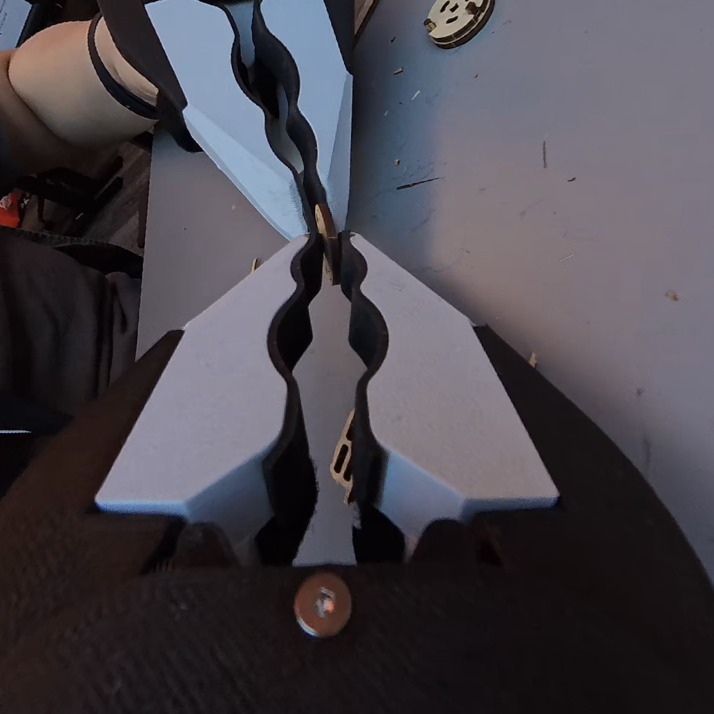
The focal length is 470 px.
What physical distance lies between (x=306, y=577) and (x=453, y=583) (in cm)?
1.6

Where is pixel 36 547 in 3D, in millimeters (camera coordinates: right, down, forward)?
(-40, 23, 62)

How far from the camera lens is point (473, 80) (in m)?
0.16

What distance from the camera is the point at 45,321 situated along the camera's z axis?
316mm

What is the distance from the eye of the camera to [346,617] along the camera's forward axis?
0.182 ft

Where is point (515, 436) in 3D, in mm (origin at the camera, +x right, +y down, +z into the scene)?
(24, 11, 77)

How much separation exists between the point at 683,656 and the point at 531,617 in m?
0.02

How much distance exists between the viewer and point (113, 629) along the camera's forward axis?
5.3 centimetres

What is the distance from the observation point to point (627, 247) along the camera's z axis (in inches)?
4.72

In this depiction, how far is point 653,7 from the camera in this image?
0.12 metres

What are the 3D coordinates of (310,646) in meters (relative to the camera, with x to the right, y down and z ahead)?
(-0.005, 0.028, 0.053)

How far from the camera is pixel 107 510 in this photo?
66 mm

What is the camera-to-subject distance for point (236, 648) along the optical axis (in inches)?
2.06

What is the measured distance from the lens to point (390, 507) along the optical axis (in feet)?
0.25
